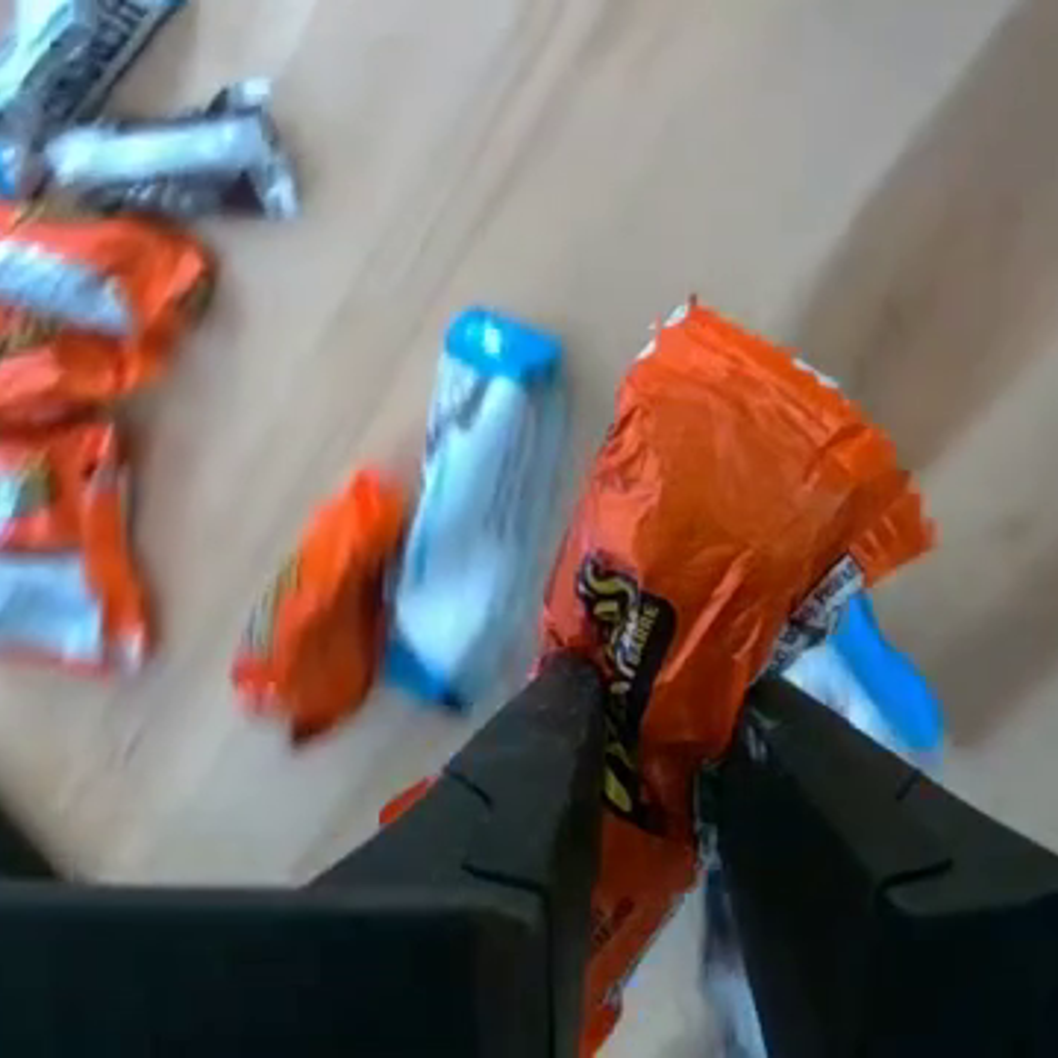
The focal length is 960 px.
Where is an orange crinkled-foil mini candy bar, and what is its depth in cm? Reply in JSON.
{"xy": [724, 574], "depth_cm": 8.6}
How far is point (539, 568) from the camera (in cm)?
21.9
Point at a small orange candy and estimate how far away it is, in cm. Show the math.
Location: (321, 598)
Endpoints: (280, 577), (384, 626)
Span in pixels = sqrt((384 - 280)**2 + (626 - 577)**2) = 115 px
Physical span ~ 2.6 cm
Depth = focal length * physical span / span in pixels = 960 * 2.6 / 115 = 21.7 cm
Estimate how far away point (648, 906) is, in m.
0.095
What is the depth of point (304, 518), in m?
0.246
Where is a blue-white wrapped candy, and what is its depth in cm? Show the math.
Location: (465, 498)
Endpoints: (449, 702), (525, 325)
Span in pixels = sqrt((525 - 449)**2 + (702 - 325)**2) = 385 px
Physical span ~ 8.7 cm
Depth = focal length * physical span / span in pixels = 960 * 8.7 / 385 = 21.7 cm
